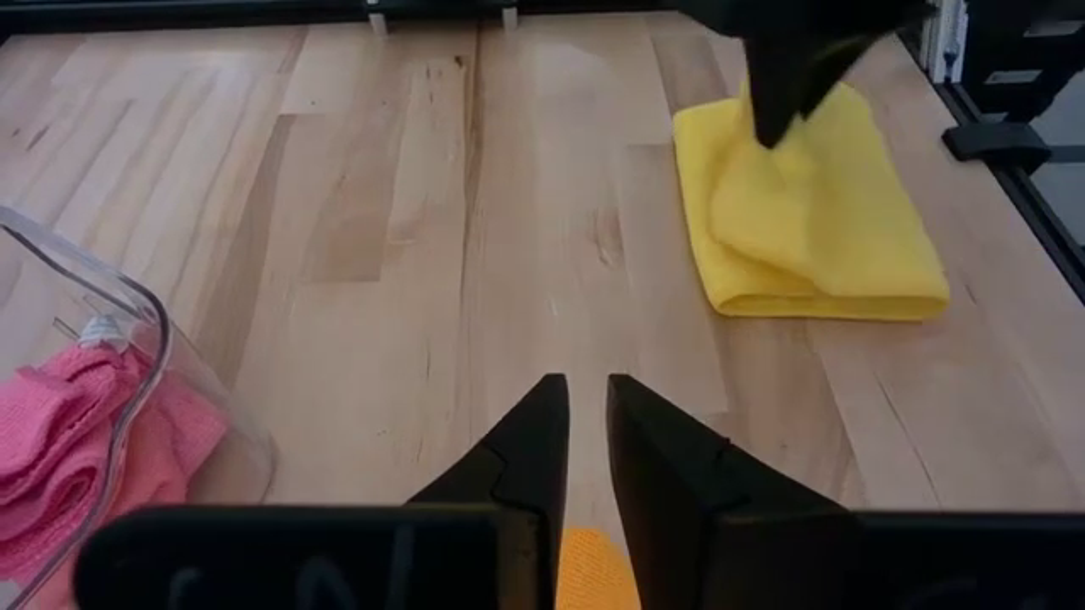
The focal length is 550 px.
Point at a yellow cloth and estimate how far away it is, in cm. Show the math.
Location: (807, 236)
Edge pixels: (689, 228), (905, 194)
Span in the image = √((905 - 689)² + (228 - 194)²) = 219 px
Physical span ≈ 11.9 cm
Depth = focal length × physical span / span in the image = 550 × 11.9 / 219 = 29.9 cm
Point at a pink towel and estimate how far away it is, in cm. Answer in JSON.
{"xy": [65, 397], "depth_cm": 20.4}
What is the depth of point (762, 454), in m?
0.250
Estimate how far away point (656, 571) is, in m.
0.077
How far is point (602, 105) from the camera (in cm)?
38.6
